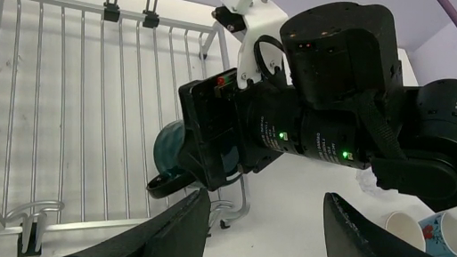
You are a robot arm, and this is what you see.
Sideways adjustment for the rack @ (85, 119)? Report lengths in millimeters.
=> Roughly 261 millimeters left for the rack @ (85, 119).
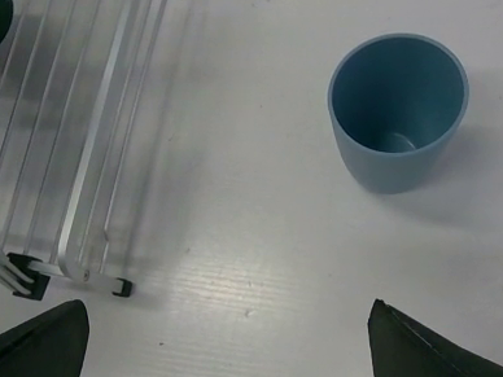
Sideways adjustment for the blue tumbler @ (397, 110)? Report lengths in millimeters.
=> Roughly 113 millimeters right for the blue tumbler @ (397, 110).
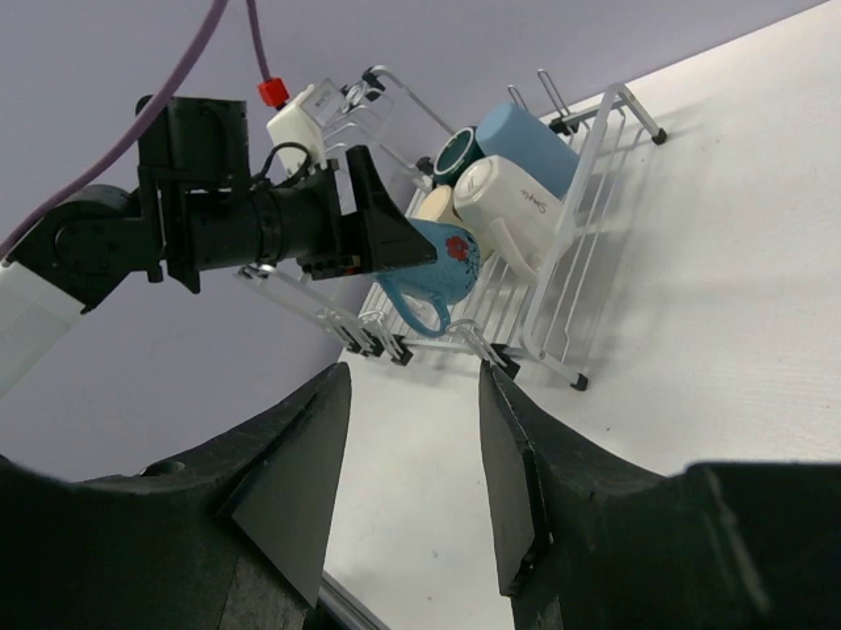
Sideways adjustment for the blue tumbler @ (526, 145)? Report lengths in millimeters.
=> Roughly 102 millimeters right for the blue tumbler @ (526, 145).
